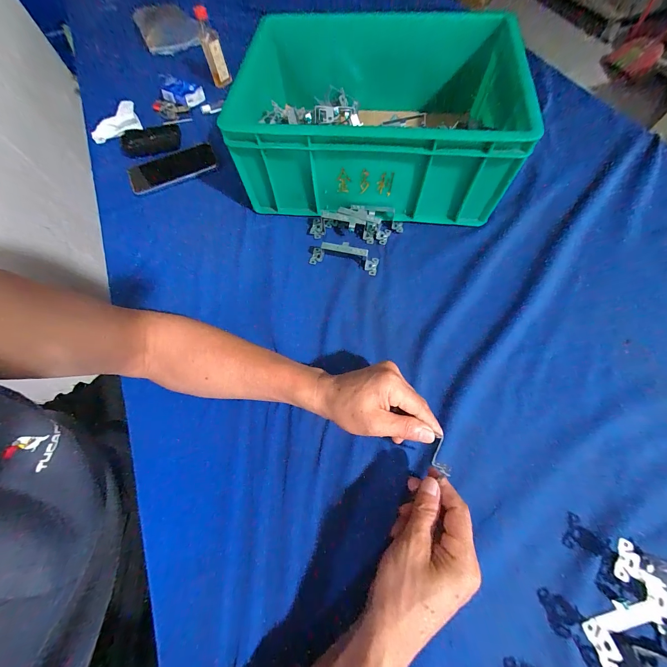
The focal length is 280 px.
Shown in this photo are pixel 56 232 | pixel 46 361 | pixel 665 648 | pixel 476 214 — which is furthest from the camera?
pixel 56 232

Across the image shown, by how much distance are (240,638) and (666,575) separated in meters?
0.406

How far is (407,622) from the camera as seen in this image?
0.214 metres

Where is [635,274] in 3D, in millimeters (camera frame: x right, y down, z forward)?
(438, -85, 406)

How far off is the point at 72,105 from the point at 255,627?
1.534 meters

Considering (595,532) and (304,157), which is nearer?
(595,532)

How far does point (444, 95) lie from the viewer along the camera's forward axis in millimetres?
548

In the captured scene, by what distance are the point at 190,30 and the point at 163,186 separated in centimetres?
41.8

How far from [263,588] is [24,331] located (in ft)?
1.072

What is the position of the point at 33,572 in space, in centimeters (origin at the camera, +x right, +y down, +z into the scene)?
(-20.7, 16.5, 19.3)

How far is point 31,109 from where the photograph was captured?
2.783ft

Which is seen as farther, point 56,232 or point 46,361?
point 56,232

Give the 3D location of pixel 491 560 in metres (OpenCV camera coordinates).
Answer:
(0.161, 0.231, 0.285)

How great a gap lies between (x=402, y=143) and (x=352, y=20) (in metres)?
0.285

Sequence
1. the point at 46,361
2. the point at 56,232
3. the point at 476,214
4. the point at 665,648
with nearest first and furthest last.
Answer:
the point at 46,361, the point at 665,648, the point at 476,214, the point at 56,232

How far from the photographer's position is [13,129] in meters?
0.805

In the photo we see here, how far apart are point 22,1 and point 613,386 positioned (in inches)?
70.96

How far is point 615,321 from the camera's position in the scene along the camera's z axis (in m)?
0.380

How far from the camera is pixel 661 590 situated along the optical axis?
0.809ft

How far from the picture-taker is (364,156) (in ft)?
1.216

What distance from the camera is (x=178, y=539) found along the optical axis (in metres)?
0.337

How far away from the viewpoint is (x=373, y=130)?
0.335m

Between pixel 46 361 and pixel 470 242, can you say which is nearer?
pixel 46 361
